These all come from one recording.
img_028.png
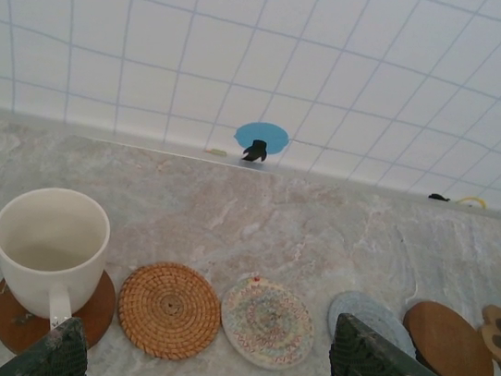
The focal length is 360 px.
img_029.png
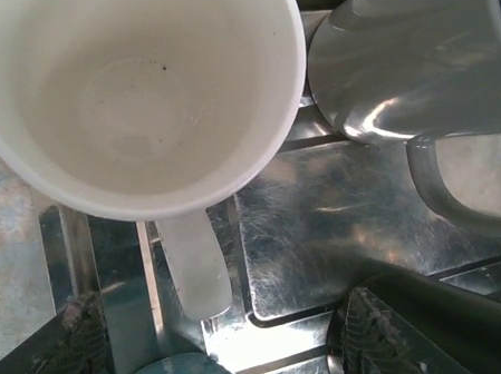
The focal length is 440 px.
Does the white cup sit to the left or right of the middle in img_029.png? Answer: Left
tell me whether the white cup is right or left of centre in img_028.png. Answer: Left
